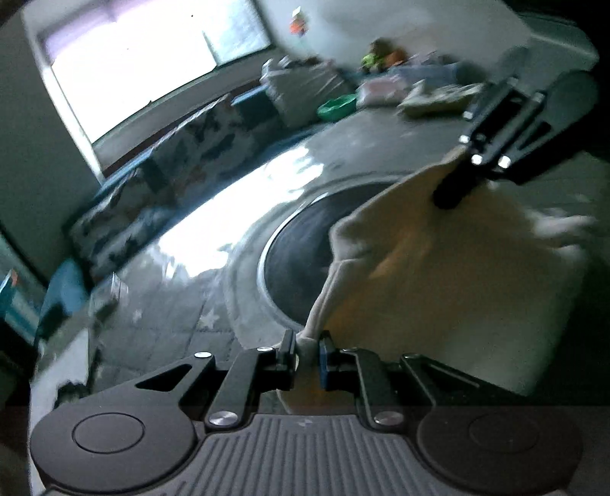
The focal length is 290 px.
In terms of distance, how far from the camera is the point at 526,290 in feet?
0.50

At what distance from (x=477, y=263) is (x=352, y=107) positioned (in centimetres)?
166.2

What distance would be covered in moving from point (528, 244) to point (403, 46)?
2.01 m

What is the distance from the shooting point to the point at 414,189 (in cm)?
15.2

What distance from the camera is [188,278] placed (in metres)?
0.34

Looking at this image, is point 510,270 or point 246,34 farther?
point 246,34

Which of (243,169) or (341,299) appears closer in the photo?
(341,299)

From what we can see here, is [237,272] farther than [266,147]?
No

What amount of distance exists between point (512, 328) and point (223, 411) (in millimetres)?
177

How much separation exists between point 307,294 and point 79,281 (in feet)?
4.88

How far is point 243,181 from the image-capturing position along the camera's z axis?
20.00 inches

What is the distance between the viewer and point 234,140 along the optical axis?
1.56m

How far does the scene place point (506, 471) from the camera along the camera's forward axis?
0.03m

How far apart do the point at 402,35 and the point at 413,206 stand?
6.630ft

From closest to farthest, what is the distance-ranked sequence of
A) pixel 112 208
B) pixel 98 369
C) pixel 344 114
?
pixel 98 369, pixel 112 208, pixel 344 114

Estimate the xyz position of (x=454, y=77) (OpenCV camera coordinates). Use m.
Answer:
(0.822, -1.068, 1.163)

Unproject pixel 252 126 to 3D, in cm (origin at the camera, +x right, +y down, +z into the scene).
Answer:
(-36.3, -93.7, 168.6)

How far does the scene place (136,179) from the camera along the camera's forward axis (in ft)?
4.52

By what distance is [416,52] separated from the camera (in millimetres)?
1380

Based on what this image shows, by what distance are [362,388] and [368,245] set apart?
94 millimetres

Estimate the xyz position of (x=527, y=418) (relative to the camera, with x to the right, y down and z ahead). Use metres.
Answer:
(0.054, 0.037, 0.046)

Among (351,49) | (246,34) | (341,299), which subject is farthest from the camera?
(246,34)

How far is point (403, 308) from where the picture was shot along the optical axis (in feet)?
0.51
